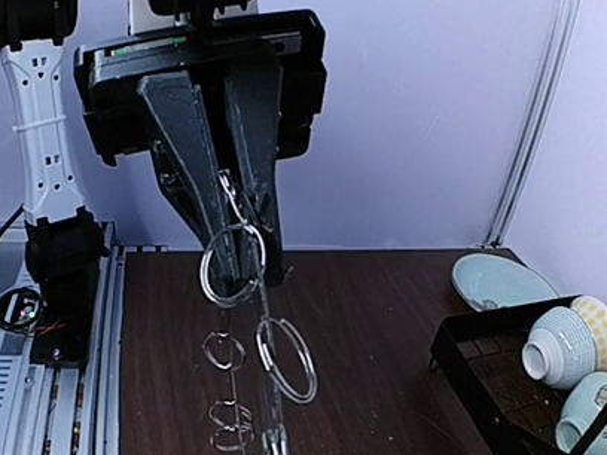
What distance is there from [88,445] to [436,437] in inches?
14.67

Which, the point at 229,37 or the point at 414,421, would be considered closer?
the point at 229,37

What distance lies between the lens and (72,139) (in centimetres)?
68.0

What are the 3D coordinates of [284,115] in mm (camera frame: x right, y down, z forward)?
(-8, -48, 213)

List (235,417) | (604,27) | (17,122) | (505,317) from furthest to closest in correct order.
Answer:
1. (604,27)
2. (505,317)
3. (235,417)
4. (17,122)

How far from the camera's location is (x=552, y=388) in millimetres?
590

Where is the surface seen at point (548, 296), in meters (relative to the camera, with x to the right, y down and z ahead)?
(0.409, 0.112, 0.770)

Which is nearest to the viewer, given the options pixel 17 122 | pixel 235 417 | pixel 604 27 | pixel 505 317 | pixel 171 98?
pixel 171 98

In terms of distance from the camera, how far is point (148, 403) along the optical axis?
19.68 inches

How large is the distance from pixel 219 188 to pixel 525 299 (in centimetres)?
72.9

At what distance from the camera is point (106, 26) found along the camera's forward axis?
0.612 meters

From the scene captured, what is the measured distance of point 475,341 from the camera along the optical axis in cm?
65.3

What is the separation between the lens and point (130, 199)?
0.756m

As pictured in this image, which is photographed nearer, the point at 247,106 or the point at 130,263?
the point at 247,106

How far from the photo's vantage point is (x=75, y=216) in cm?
50.8

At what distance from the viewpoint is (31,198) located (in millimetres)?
474

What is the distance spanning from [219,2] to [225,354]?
493 millimetres

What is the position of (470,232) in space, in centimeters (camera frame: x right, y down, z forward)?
(33.3, 0.9, 96.8)

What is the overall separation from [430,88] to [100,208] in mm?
563

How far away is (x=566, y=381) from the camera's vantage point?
54.3 centimetres

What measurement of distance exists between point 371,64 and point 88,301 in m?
0.527

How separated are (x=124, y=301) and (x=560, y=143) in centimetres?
75.4

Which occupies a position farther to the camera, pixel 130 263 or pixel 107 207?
pixel 107 207
